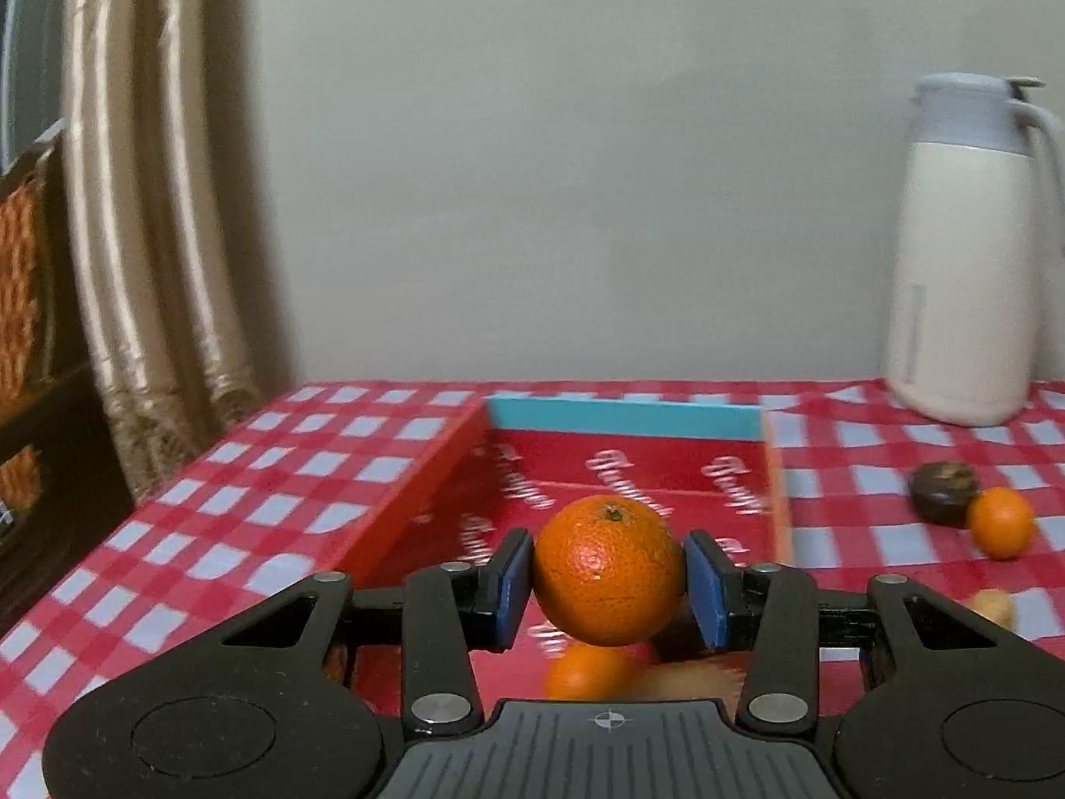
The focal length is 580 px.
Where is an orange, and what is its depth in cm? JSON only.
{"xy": [609, 580], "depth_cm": 12.3}
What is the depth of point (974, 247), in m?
0.33
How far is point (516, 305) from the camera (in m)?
0.55
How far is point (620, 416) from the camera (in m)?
0.33
